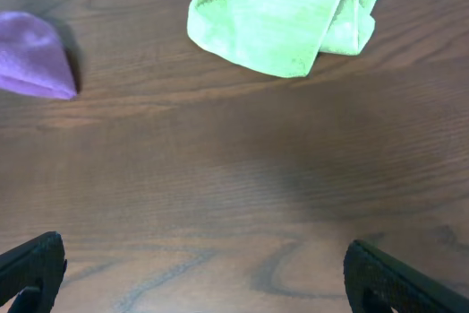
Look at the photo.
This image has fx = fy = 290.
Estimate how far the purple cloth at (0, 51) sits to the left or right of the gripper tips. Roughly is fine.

My estimate is 25 centimeters to the left.

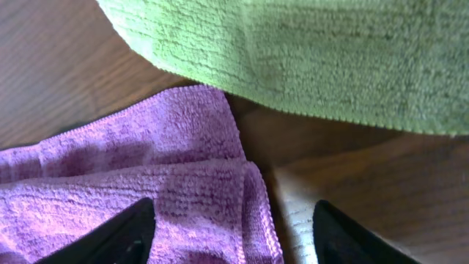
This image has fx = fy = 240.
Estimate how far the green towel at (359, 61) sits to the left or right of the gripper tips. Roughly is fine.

My estimate is 5 centimeters to the right.

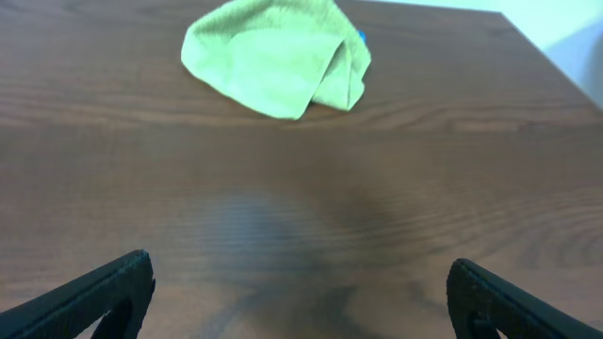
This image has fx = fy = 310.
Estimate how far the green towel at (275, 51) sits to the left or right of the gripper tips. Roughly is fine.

My estimate is 3 centimeters to the left.

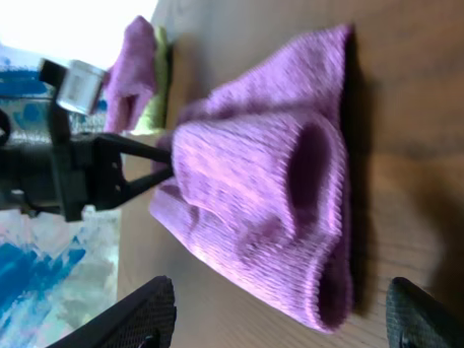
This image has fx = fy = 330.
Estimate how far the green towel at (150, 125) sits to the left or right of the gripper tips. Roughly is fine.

My estimate is 18 centimeters to the left.

